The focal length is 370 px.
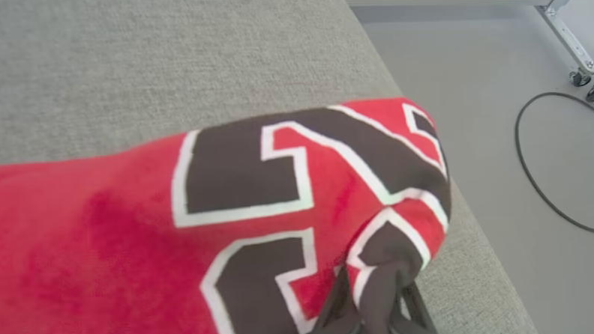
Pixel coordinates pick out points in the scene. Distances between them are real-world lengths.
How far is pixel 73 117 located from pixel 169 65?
0.168ft

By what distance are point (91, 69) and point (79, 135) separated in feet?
0.13

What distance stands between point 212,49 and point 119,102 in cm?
5.7

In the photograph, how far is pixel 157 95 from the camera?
0.19 metres

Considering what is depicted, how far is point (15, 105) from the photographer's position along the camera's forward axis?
0.18 metres

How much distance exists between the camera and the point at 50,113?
177 millimetres

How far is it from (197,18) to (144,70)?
0.170ft

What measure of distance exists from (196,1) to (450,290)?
0.714 ft

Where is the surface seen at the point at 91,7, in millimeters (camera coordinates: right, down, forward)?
(-104, -82, 222)

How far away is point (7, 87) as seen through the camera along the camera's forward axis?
0.595 feet

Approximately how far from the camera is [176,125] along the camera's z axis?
185 mm

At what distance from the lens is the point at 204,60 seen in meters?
0.21

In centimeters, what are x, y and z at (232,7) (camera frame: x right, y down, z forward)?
(-3.7, -9.5, 24.2)

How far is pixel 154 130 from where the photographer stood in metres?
0.18

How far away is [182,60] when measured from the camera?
0.689 ft

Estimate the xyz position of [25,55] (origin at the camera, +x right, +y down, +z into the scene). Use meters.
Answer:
(-0.120, -0.049, 0.193)

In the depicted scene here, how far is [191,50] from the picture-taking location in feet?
0.71
